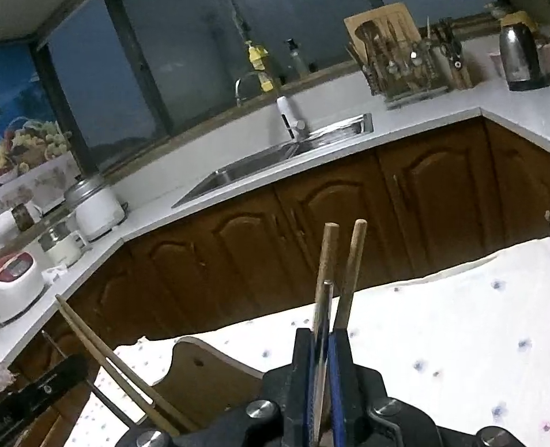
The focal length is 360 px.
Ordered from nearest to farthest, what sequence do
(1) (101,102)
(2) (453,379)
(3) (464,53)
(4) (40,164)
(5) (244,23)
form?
(2) (453,379), (3) (464,53), (5) (244,23), (4) (40,164), (1) (101,102)

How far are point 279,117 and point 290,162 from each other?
0.526m

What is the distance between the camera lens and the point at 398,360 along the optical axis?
1.070ft

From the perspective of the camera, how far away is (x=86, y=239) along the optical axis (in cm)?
156.9

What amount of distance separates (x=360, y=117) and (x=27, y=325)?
1.503 m

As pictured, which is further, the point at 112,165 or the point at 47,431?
the point at 112,165

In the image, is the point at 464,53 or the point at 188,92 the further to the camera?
the point at 188,92

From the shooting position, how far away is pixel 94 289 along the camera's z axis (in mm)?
1221

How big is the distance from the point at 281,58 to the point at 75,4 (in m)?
1.440

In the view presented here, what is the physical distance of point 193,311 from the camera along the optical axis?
4.878ft

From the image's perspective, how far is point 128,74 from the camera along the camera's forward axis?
187.3 cm

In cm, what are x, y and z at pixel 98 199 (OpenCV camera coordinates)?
(-89.1, -12.8, 163.4)

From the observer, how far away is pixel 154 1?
5.470ft

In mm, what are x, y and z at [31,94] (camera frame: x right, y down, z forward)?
(-1603, -853, 1804)

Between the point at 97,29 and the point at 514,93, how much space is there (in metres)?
2.230

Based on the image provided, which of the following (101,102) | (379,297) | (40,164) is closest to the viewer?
(379,297)

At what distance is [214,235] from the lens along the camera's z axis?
1306mm

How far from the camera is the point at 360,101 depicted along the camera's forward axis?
1499mm

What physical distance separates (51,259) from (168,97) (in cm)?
108.4

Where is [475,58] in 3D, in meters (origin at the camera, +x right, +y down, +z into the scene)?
(0.859, -0.753, 1.268)

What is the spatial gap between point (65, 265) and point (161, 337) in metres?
0.533

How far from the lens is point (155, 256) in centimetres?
141.0
